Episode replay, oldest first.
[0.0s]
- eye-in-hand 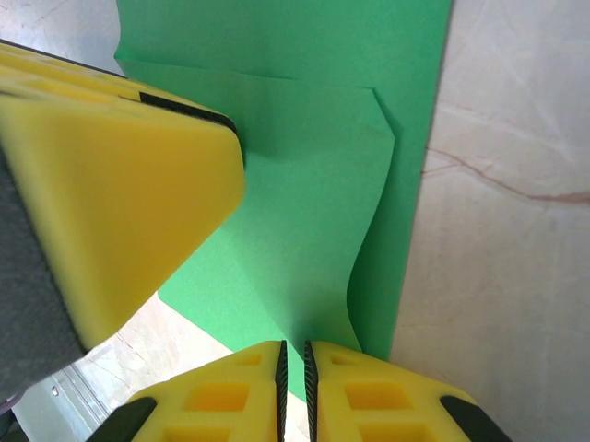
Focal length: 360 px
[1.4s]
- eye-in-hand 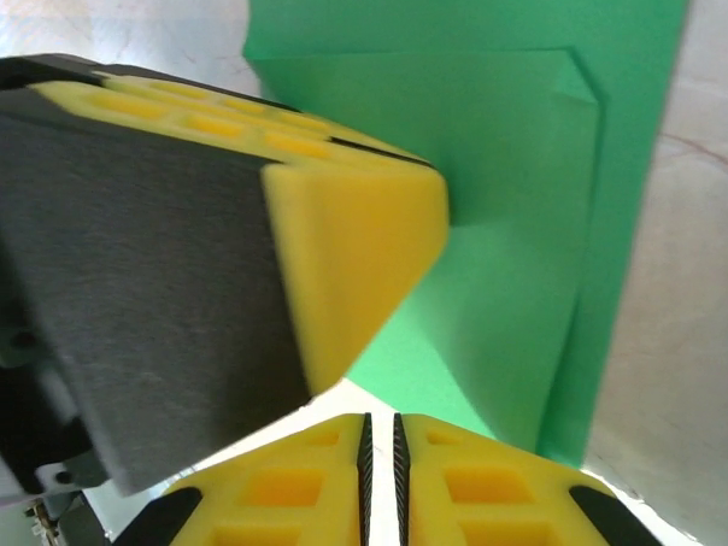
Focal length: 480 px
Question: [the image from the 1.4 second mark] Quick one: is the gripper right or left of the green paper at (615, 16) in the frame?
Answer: left

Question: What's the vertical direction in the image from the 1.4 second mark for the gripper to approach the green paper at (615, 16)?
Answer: up

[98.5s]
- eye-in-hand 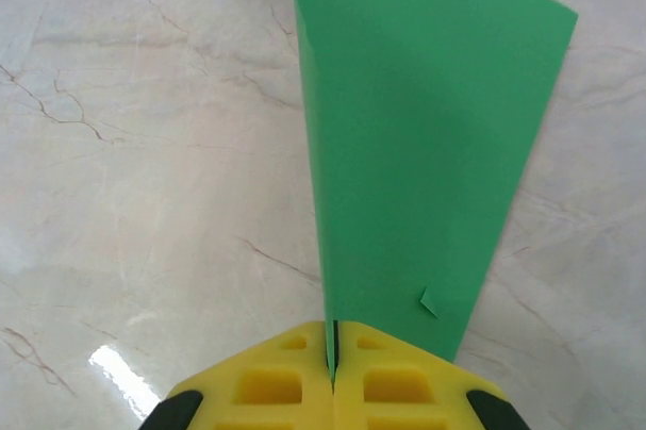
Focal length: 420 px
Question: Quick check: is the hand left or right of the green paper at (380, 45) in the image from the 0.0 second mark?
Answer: left

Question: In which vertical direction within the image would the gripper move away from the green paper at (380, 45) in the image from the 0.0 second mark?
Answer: down

